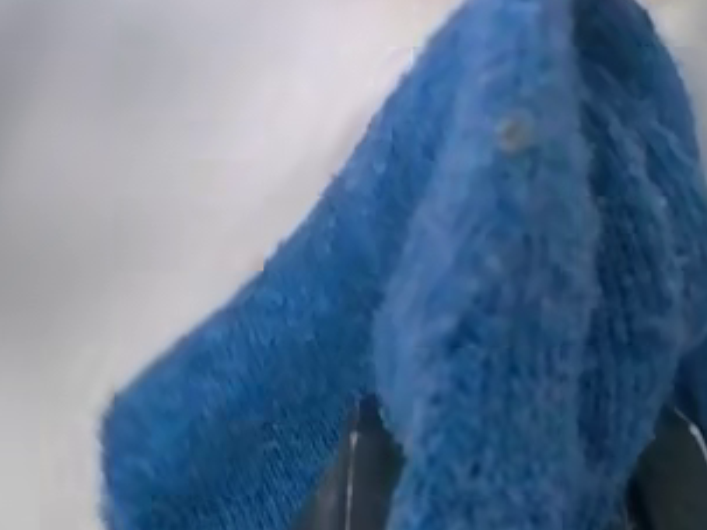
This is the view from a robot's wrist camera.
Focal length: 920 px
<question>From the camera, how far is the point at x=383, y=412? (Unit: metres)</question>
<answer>0.074 metres.</answer>
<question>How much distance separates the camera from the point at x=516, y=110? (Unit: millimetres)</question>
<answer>70 millimetres.</answer>
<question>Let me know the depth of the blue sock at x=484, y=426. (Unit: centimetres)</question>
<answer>6.0 centimetres.</answer>
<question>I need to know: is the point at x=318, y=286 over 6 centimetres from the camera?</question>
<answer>Yep.</answer>
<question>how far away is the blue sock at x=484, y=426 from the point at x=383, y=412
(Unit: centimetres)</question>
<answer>1.5 centimetres.</answer>
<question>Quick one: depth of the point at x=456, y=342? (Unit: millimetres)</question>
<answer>62 millimetres.</answer>
